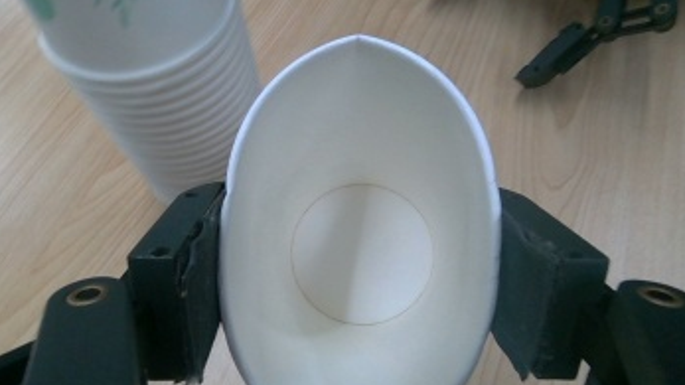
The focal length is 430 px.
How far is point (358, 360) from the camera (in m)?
0.103
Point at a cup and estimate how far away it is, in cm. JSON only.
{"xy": [358, 271], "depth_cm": 12.0}
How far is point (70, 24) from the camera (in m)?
0.126
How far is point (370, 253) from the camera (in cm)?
12.0
